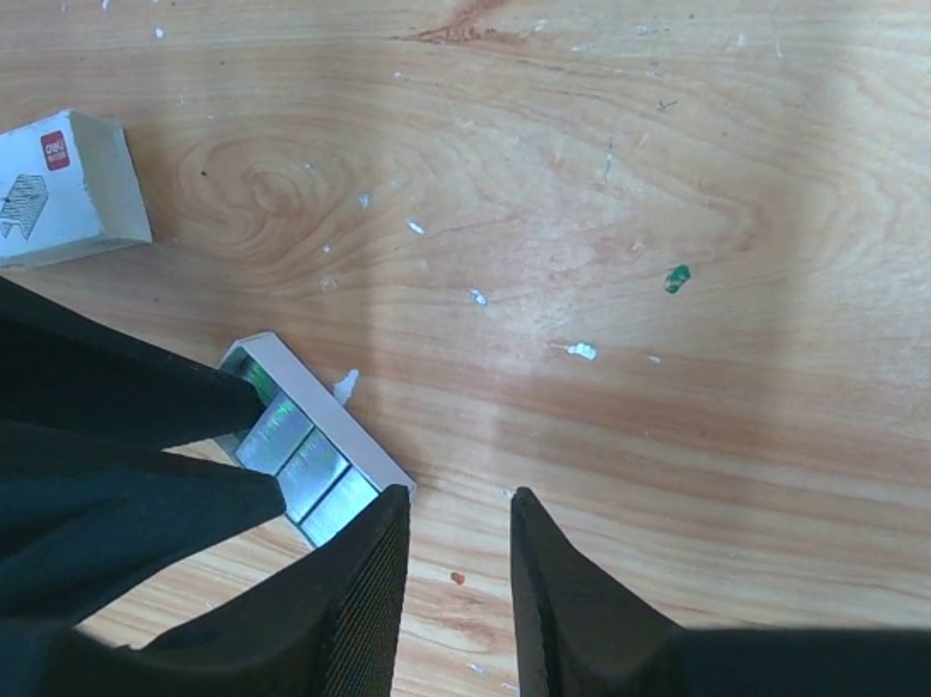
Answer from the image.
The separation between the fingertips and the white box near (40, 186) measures 5.4 inches.
